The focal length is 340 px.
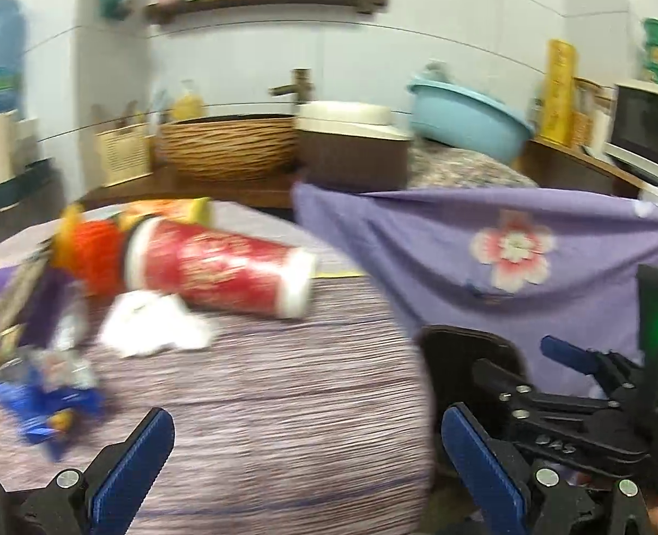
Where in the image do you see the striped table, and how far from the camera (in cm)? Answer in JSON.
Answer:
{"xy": [253, 411], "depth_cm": 21.3}

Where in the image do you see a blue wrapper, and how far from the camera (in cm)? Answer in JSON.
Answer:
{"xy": [46, 406], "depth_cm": 14.1}

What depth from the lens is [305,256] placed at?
291 mm

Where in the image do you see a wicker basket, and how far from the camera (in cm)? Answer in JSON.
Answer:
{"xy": [225, 145], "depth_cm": 66.0}

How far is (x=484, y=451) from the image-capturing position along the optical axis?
0.077 meters

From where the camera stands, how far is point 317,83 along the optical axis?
3.182 feet

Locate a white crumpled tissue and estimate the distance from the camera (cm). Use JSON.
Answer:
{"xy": [155, 323], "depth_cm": 25.4}

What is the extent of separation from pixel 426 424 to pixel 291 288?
0.498 ft

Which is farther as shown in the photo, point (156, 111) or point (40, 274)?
point (156, 111)

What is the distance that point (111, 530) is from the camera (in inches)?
1.94

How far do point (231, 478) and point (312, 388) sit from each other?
93mm

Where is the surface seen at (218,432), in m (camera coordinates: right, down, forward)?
(-0.073, 0.108, 0.193)

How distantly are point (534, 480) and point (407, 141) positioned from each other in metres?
0.669

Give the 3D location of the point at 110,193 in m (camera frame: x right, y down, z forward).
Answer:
(-0.535, -0.204, 0.693)

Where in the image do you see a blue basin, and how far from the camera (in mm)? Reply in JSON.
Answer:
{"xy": [468, 121], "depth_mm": 671}

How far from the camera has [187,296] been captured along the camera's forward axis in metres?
0.279

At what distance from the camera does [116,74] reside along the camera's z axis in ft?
2.417

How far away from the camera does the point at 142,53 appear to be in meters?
0.837

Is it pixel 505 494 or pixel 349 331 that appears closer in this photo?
pixel 505 494

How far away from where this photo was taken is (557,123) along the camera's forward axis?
790 mm

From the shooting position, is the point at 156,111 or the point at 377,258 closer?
the point at 377,258

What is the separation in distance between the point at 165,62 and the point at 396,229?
0.973 m
